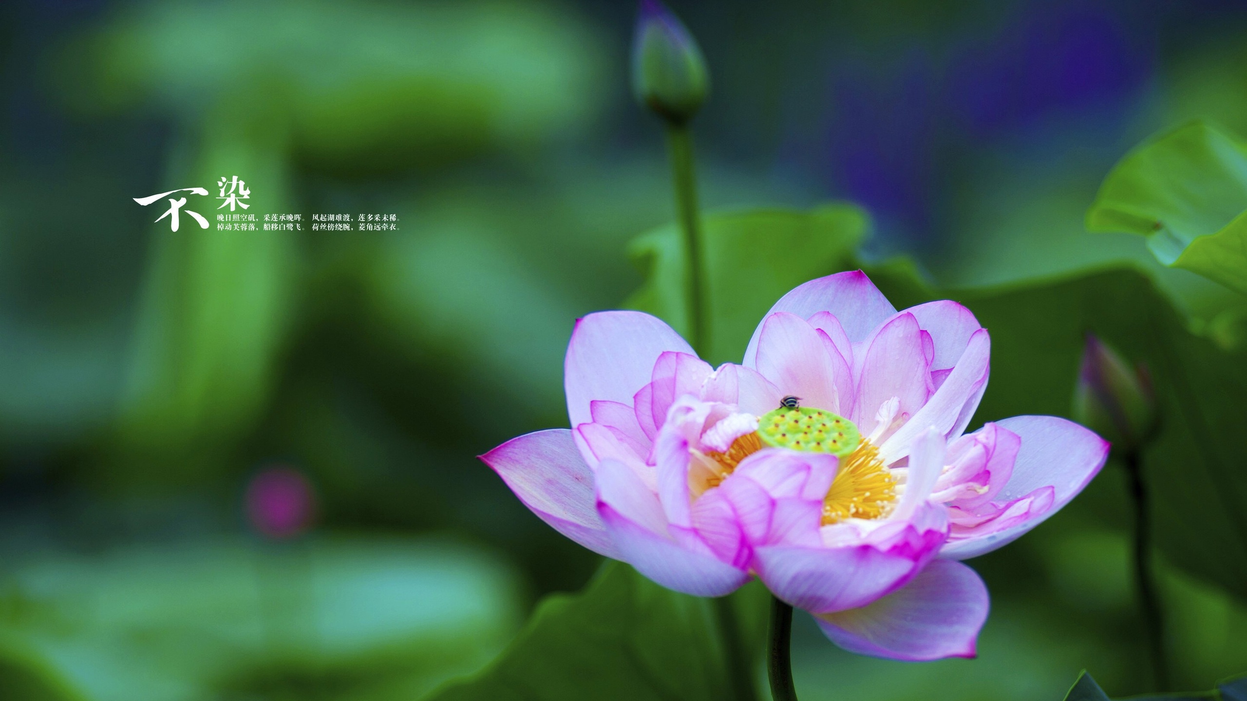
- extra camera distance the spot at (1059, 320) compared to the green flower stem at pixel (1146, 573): 3.9 in.
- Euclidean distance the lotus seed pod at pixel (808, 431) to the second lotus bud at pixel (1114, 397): 5.7 in.
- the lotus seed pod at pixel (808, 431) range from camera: 14.4 in.
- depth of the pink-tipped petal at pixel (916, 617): 12.9 in.
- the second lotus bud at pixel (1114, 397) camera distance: 17.6 in.
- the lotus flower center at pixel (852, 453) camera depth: 14.8 in.
